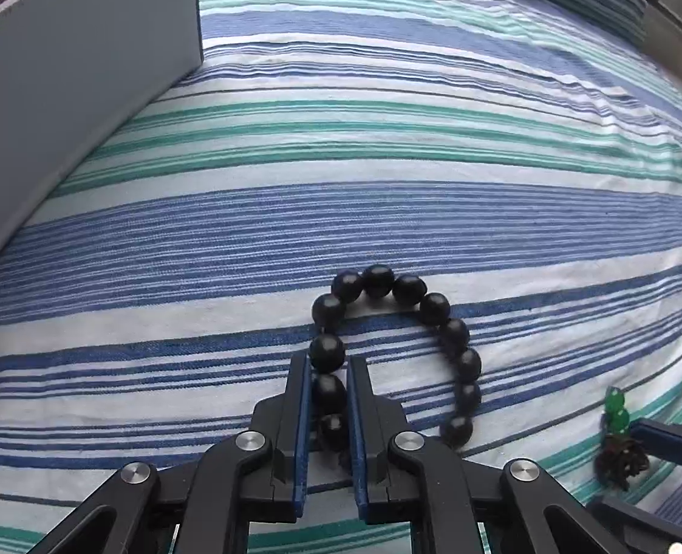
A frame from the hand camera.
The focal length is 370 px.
Input: Depth to the point at <560, 330>, please. No need to be exact.
Output: 154 mm
Input: I'm trying to figure out if the point at <371, 411> or the point at <211, 39> is closer to the camera. Which?
Output: The point at <371, 411>
Input: depth from camera for the point at <21, 362>
No need to be exact.
Output: 109 mm
Input: Quick check: how far is the point at <211, 39> from the point at <528, 144>? No need to be exact.
Output: 235 mm
Input: Estimate the camera's range to the point at <164, 422>. No need to be exact.
Output: 113 mm
Input: How far apart, point to point, are the point at <560, 330> and the point at <21, 362>? No need to be exact.
Output: 238 mm
